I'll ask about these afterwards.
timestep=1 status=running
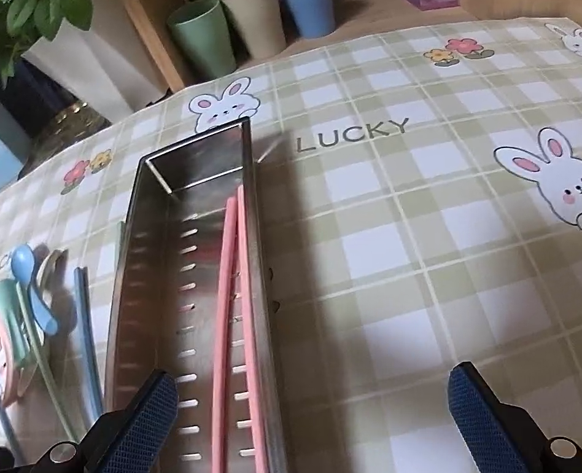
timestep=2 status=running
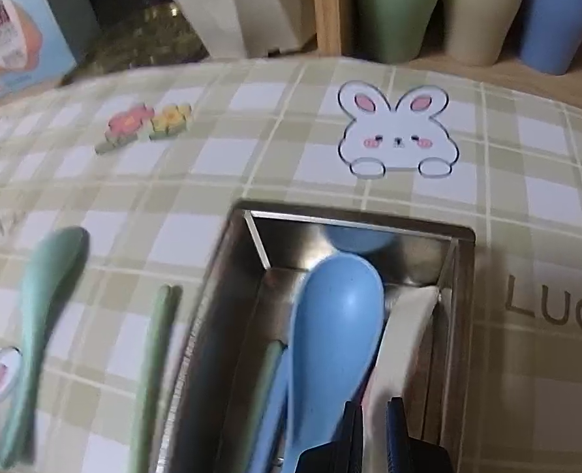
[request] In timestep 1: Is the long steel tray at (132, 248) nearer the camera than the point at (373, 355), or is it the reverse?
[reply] The point at (373, 355).
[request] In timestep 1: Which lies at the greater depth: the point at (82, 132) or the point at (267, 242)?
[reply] The point at (82, 132).
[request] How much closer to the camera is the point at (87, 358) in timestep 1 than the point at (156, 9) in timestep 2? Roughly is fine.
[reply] 28 centimetres.
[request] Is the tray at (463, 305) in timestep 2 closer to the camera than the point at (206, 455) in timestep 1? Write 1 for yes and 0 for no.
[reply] 1
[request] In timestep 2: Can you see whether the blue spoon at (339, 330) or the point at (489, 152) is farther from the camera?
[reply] The point at (489, 152).
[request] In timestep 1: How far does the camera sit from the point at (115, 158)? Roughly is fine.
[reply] 39 centimetres.
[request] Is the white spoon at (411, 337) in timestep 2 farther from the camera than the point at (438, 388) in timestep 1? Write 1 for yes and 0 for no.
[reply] 0
